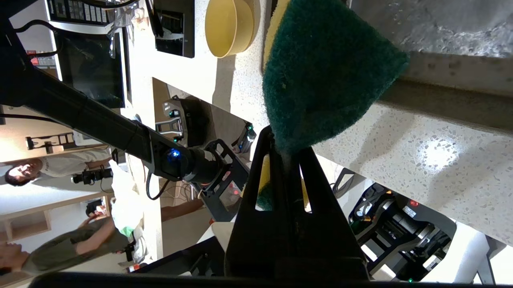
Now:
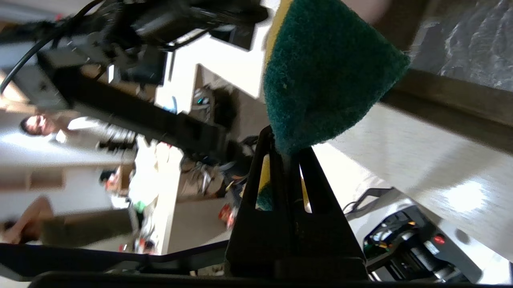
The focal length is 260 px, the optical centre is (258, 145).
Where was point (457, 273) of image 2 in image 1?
[438, 230]
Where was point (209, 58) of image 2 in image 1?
[161, 71]
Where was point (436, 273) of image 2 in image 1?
[419, 235]
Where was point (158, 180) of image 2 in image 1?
[141, 201]
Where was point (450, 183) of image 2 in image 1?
[382, 151]
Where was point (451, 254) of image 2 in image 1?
[427, 214]
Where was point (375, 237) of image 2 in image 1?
[358, 213]
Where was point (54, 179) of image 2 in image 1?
[38, 222]
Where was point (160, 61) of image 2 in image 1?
[116, 82]
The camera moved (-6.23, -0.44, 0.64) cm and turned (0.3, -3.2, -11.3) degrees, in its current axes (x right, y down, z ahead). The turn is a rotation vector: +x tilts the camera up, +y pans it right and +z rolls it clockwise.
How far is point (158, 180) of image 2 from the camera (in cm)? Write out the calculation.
Match in image 1: (141, 201)
Lens distortion: small
With the camera's turn undone = (141, 201) rotated by (-0.3, 3.2, 11.3) degrees = (149, 179)
Disparity in x = 149 − 158 = -9 px, too small to triangulate
Depth ≈ 155.0 cm
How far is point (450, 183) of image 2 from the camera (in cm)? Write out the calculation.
Match in image 1: (382, 151)
Lens distortion: small
With the camera's turn undone = (382, 151) rotated by (-0.3, 3.2, 11.3) degrees = (396, 179)
Disparity in x = 396 − 450 = -54 px
Pixels from centre = 396 − 258 = 138 px
Depth = (focal length × move right − pixels from centre × move ahead) ÷ disparity = (260 × (-6.23) − 138 × 0.64) ÷ (-54) = (-1619.8 − 88.32) ÷ (-54) = -1708.12 ÷ (-54) = 31.6 cm
